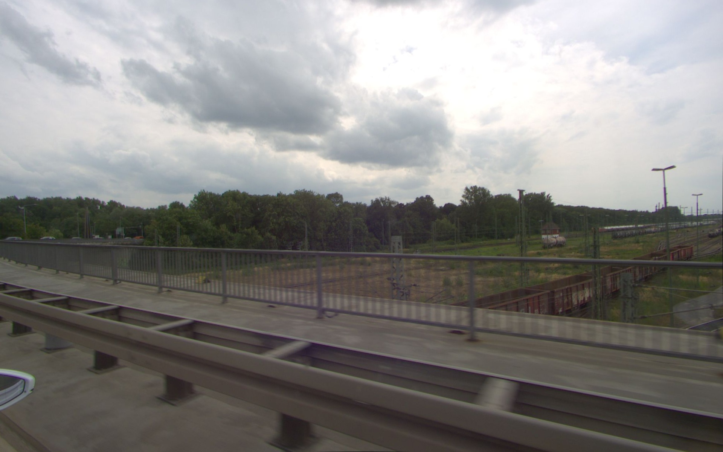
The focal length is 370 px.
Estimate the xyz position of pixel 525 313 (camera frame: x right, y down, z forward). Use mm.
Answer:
(14274, 6745, 32186)

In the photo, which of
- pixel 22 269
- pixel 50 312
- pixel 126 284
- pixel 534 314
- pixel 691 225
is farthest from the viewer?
pixel 691 225

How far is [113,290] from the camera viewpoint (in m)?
8.40

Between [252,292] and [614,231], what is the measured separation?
165 feet

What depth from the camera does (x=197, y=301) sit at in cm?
710

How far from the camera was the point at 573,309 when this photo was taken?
38623 mm

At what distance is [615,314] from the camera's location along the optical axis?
34.8 m

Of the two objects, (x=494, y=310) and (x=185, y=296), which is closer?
(x=185, y=296)

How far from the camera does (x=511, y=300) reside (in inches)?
1429

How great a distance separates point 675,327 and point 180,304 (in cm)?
4248

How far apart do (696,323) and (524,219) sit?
22553mm

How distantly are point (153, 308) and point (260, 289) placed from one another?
2276mm

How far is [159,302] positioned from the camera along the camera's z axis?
7070 mm

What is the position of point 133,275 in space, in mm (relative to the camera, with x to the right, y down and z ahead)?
(-5780, 1043, 9335)

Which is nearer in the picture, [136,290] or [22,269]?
[136,290]

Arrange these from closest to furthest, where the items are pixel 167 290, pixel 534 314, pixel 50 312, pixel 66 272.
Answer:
pixel 50 312 < pixel 167 290 < pixel 66 272 < pixel 534 314

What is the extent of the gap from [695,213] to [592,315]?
50.2 feet

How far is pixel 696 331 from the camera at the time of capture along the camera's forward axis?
32.2 metres

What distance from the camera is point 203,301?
6994 mm

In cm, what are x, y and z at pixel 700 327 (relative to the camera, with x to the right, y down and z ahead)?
(3087, 828, 3373)

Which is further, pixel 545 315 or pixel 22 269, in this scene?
pixel 545 315

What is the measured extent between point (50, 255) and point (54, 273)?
1.74m

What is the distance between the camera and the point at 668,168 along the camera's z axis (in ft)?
70.7
